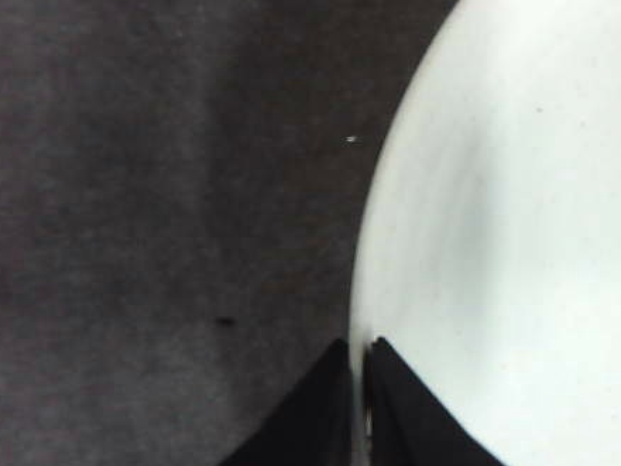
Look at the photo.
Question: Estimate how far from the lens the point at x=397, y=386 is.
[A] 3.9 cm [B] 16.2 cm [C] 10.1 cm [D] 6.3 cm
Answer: [C]

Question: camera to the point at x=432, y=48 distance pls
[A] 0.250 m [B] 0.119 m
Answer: [B]

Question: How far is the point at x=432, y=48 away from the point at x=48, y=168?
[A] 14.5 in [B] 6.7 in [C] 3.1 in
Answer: [C]

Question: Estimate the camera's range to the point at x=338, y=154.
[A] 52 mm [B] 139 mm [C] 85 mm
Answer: [B]

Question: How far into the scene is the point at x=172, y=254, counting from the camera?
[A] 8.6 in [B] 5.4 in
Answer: [B]

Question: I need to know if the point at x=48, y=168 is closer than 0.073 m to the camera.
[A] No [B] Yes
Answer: [A]

